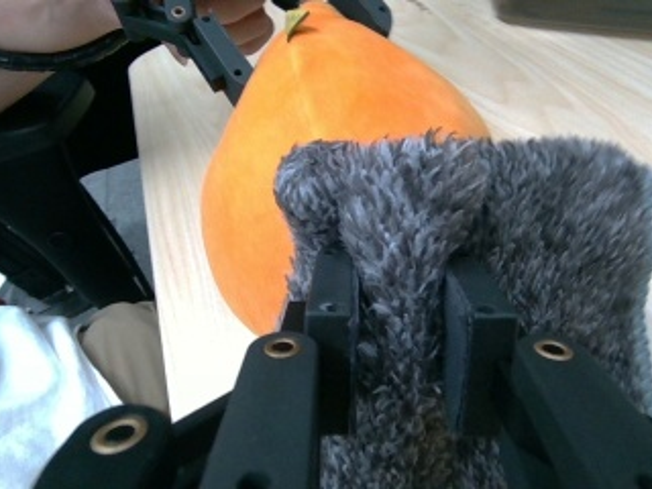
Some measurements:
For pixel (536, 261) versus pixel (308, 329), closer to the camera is pixel (308, 329).
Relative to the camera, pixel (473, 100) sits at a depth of 0.272 metres.
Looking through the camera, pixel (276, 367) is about 0.062 metres away.
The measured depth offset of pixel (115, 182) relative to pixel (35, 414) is 1.376 metres.
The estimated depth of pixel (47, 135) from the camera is 0.341 metres.
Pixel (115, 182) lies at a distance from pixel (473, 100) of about 1.639 metres.
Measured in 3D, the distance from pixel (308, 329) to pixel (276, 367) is 0.011 metres.
